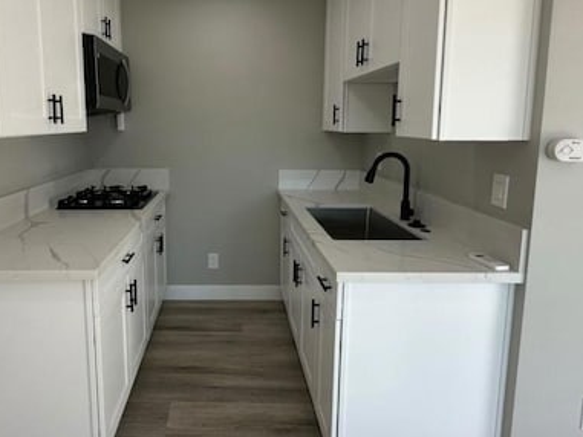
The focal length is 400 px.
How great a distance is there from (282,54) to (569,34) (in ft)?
6.58

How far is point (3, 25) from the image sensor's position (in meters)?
1.25

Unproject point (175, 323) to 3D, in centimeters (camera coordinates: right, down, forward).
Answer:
(-87, 75, 296)

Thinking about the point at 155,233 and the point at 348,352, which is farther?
the point at 155,233

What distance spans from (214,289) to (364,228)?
1.37 metres

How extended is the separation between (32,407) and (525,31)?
7.41 ft

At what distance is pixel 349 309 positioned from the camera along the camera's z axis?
1.60 m

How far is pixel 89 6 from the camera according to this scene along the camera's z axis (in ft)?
6.80

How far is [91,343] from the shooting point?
1497mm

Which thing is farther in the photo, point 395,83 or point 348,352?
point 395,83

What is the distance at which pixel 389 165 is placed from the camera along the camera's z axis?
9.45ft

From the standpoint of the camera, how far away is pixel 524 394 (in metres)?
1.73

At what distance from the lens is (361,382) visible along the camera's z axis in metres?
1.69

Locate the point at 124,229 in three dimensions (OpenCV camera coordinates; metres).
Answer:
(-0.83, 0.05, 1.91)

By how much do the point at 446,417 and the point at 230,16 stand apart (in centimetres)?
277

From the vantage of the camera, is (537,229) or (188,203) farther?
(188,203)

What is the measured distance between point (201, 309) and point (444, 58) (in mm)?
2501

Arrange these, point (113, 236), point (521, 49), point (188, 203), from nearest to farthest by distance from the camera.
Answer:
point (521, 49) → point (113, 236) → point (188, 203)

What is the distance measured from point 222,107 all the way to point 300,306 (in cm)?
161

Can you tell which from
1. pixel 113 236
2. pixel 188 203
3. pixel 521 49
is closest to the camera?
pixel 521 49

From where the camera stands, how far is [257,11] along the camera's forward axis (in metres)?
2.93

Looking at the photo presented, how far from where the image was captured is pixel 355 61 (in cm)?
231

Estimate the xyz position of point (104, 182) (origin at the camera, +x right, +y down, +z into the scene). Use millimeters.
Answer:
(-1510, -291, 3033)
